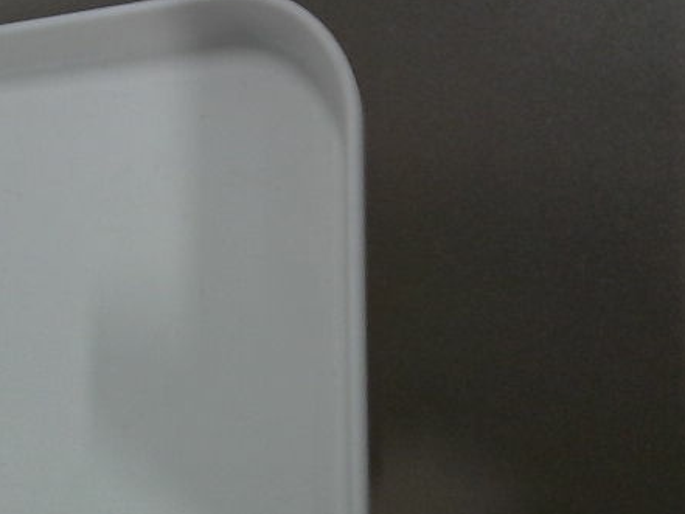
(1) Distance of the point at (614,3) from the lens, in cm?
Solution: about 19.3 centimeters
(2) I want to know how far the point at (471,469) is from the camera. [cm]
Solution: about 20.0 centimeters
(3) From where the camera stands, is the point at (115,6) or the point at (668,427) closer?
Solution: the point at (668,427)
